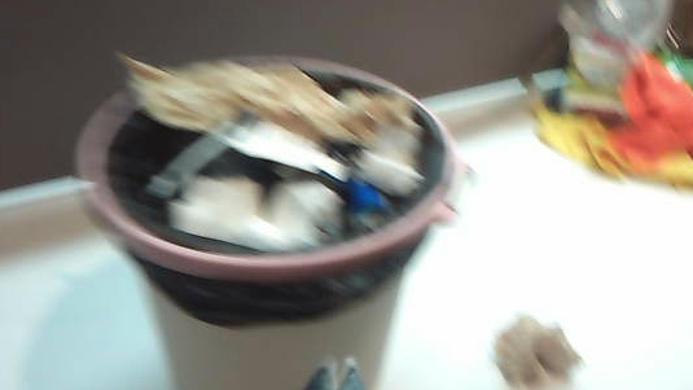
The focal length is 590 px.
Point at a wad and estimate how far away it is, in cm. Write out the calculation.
Position in the image: (536, 351)
Edges: (502, 376), (565, 335)
Apparent size = sqrt((565 - 502)**2 + (376 - 335)**2) = 75 px
Actual size ~ 7.6 cm
Depth = focal length * actual size / apparent size = 590 * 7.6 / 75 = 59.8 cm
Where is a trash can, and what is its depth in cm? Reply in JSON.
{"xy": [267, 231], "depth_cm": 38.5}
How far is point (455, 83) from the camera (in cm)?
98.8
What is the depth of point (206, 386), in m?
0.43
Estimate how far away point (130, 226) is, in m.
0.33
